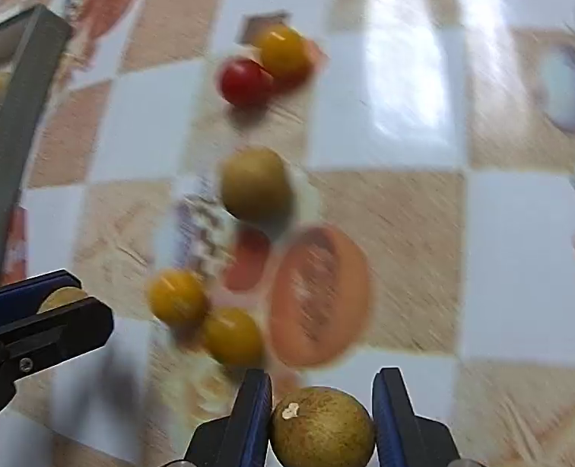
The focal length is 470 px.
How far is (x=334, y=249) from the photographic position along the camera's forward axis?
0.566 feet

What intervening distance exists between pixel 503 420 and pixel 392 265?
0.218ft

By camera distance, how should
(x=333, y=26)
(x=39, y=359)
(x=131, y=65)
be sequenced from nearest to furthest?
(x=39, y=359), (x=333, y=26), (x=131, y=65)

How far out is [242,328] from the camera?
0.164 meters

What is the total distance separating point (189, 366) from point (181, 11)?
196 mm

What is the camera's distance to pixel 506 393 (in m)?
0.135

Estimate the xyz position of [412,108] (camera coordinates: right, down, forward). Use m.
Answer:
(0.048, -0.049, 0.174)

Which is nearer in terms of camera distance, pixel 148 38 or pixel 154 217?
pixel 154 217

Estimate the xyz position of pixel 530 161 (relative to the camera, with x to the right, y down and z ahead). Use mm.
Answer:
(86, -27, 151)

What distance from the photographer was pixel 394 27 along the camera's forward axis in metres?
0.188

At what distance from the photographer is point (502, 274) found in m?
0.146

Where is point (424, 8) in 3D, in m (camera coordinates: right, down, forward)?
(0.058, -0.101, 0.184)

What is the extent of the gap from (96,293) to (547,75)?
8.77 inches

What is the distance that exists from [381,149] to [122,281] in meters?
0.131

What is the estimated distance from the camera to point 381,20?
191 millimetres

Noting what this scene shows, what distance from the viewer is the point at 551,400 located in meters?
0.128

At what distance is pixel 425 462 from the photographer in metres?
0.079

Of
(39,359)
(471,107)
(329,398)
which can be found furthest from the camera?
(471,107)

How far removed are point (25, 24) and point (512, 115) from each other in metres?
0.330

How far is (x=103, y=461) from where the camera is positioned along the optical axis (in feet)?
0.626

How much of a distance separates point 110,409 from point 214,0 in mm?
219

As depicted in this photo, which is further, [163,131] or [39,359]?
[163,131]

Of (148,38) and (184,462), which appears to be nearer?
(184,462)
